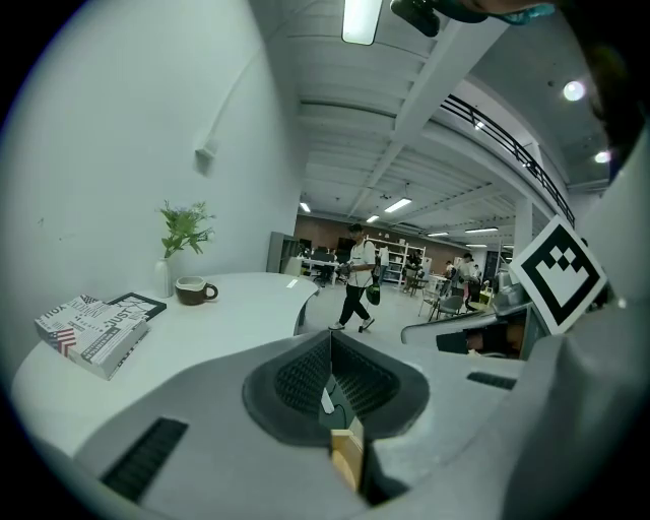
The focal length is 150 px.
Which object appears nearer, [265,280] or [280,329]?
[280,329]

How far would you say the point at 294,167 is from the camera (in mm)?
1744

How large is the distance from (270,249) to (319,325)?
143.8 cm

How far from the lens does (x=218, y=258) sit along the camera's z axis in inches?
29.43

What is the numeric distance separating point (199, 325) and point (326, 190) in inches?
169.56

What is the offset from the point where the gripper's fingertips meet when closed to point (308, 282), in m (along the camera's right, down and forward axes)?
(-0.122, 0.101, 0.809)

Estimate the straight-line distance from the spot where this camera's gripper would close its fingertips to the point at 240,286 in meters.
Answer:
0.650

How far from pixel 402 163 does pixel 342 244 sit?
296.2 cm

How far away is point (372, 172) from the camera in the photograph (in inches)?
108.76

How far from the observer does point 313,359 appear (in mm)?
79

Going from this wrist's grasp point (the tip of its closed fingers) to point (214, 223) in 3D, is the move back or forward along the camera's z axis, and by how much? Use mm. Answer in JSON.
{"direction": "forward", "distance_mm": 562}

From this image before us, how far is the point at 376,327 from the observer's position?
94.68 inches

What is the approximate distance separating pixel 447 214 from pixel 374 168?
2.736 metres

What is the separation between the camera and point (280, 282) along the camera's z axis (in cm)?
81.0

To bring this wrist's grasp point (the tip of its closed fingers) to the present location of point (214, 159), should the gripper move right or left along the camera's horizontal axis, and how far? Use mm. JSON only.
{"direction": "left", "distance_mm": 533}

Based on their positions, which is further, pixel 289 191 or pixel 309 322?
pixel 309 322

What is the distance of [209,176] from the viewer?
556 mm

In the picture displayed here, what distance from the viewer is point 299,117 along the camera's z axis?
136.2 cm

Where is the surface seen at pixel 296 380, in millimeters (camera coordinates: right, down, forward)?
(-15, 62, 64)

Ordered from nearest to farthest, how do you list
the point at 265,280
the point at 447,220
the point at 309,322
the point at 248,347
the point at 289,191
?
1. the point at 248,347
2. the point at 265,280
3. the point at 289,191
4. the point at 309,322
5. the point at 447,220

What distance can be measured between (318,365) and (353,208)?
4709mm

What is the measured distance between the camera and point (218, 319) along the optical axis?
355 mm

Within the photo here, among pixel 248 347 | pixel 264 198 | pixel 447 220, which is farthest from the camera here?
pixel 447 220

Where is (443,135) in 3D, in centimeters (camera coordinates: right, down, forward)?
(132.9, -139.8, 122.1)

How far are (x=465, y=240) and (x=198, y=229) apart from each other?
644.7 cm

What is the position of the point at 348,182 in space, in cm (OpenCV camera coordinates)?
(51.4, -177.5, 338.8)

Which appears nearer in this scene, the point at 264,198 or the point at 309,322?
the point at 264,198
